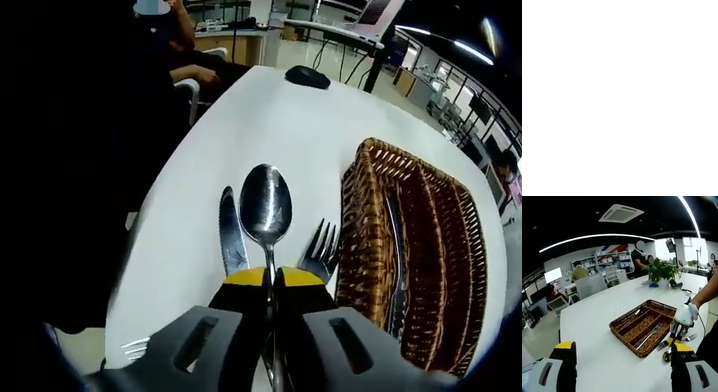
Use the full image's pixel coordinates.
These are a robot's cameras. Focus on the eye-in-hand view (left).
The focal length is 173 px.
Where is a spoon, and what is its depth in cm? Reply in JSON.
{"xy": [263, 212], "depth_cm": 13.7}
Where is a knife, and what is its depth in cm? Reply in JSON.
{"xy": [231, 235], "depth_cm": 13.6}
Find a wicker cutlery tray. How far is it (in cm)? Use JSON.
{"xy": [367, 244], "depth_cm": 9.6}
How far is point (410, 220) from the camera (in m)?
0.14
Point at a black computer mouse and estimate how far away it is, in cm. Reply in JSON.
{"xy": [308, 77], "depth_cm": 30.1}
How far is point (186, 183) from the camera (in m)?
0.16
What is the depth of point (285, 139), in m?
0.21
